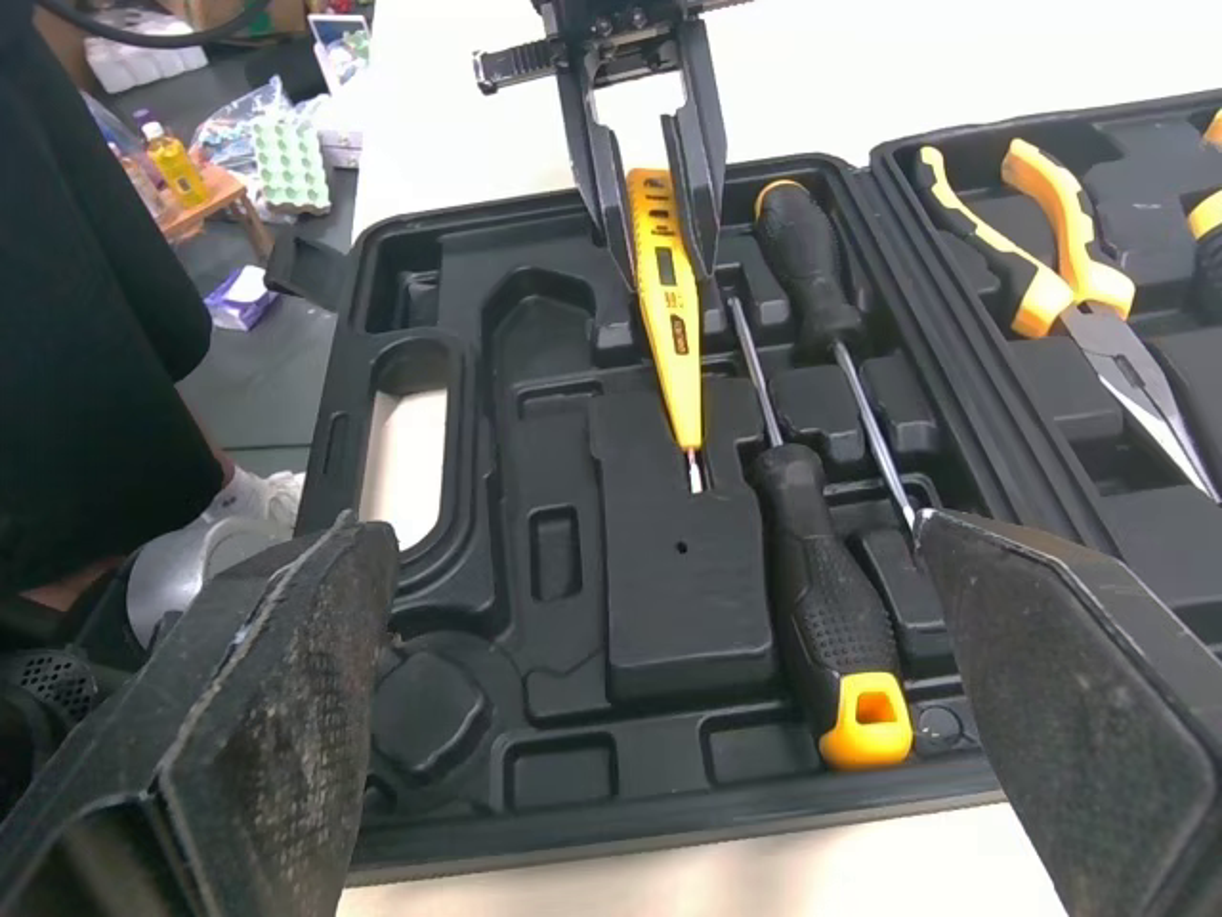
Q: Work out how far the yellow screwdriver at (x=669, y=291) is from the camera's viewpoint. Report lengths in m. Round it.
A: It's about 0.24 m away.
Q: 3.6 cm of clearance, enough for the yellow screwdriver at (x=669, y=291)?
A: Yes.
